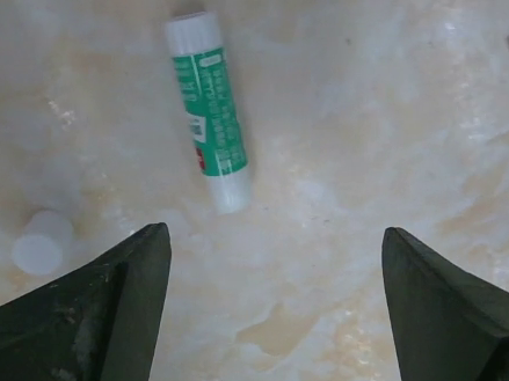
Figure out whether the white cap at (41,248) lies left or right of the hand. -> left
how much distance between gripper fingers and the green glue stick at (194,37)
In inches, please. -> 3.1 inches
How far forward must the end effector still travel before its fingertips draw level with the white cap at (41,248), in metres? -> 0.025 metres
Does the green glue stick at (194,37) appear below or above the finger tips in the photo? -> above
